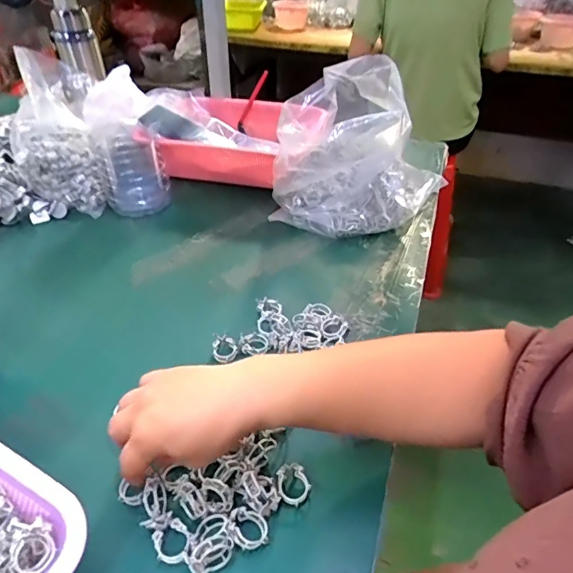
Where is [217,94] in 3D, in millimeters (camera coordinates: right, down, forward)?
(-130, -359, 864)

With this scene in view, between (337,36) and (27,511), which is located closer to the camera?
(27,511)

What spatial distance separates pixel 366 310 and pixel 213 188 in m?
0.37

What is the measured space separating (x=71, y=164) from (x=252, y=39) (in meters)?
1.21

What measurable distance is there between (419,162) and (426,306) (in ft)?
2.62

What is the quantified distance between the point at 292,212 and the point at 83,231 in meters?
0.31

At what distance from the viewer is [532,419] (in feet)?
0.94

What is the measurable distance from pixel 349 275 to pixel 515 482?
337mm

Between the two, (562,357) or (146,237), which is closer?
(562,357)

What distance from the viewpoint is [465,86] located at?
1.21m

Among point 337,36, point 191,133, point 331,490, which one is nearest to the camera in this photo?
point 331,490

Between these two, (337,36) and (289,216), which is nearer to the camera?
(289,216)

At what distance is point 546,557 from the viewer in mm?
205

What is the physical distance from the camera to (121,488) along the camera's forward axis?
0.36m

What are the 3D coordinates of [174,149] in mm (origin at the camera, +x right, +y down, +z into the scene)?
(-178, -219, 734)

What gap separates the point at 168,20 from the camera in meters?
1.84

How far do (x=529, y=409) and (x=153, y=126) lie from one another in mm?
688

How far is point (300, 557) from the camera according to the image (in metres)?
0.33

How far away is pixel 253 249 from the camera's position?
0.64 meters

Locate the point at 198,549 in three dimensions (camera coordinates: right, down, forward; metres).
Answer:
(-0.061, 0.182, 0.319)

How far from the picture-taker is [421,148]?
2.753 ft

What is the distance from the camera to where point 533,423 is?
0.29 meters

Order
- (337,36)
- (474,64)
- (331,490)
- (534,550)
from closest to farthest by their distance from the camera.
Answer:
1. (534,550)
2. (331,490)
3. (474,64)
4. (337,36)
